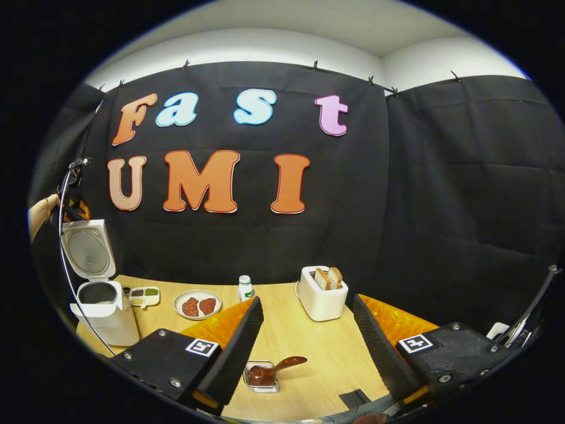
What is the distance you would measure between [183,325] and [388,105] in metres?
1.672

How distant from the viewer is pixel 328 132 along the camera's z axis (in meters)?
0.839

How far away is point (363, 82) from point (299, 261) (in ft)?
4.183

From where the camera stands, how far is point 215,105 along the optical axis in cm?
71.9

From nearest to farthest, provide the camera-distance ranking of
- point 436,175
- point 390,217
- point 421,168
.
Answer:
point 436,175, point 421,168, point 390,217

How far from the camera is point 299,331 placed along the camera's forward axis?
0.495m

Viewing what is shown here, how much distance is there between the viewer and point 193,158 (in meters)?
0.756

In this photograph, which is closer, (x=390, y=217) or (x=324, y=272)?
(x=324, y=272)

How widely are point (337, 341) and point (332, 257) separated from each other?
0.575 metres

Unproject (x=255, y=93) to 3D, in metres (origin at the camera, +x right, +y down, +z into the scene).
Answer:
(-0.154, -0.650, 0.738)

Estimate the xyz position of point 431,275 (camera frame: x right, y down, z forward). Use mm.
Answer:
(684, 341, 625)

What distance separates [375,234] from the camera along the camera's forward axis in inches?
38.98

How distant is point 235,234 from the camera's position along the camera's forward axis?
0.859 meters

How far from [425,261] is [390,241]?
266 mm

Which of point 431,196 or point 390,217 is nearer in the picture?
point 431,196

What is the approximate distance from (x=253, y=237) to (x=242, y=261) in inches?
5.93

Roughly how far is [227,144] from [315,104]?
1.601ft

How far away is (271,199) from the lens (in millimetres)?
857

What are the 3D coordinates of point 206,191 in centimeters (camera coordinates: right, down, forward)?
(-34.5, -10.7, 80.3)

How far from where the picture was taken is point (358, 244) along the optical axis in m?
0.981

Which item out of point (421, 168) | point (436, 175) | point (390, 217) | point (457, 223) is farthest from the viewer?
point (390, 217)

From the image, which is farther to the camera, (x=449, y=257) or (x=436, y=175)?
(x=436, y=175)

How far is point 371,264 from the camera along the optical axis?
40.40 inches
